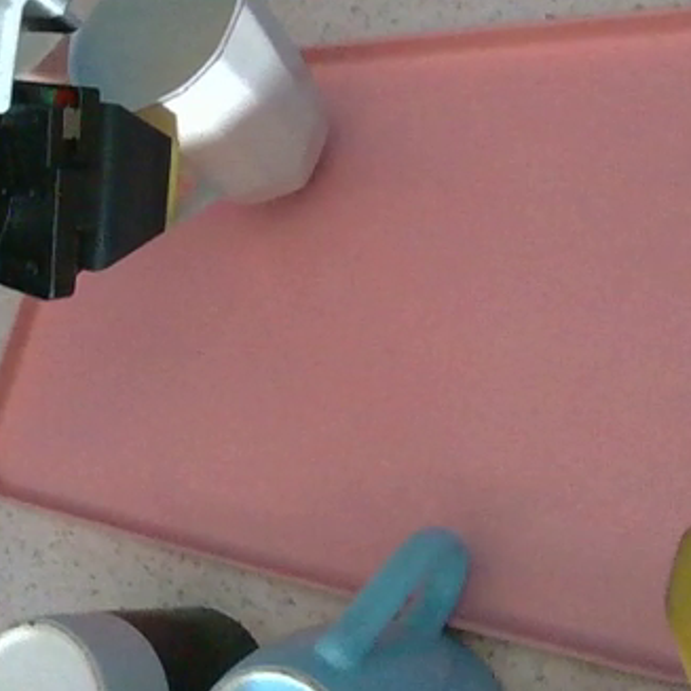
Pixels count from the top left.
Picture the camera frozen in place: which way must the tray at pixel (518,328) move to reach the horizontal centre of the image?
Answer: left
Seen from the camera, does the tray at pixel (518,328) appear closer or farther than the blue mug?
Answer: farther
gripper needs to line up with the blue mug — move left or right?
Answer: right
On the screen, to get to the blue mug, which vertical direction does the tray at pixel (518,328) need to take?
Answer: down
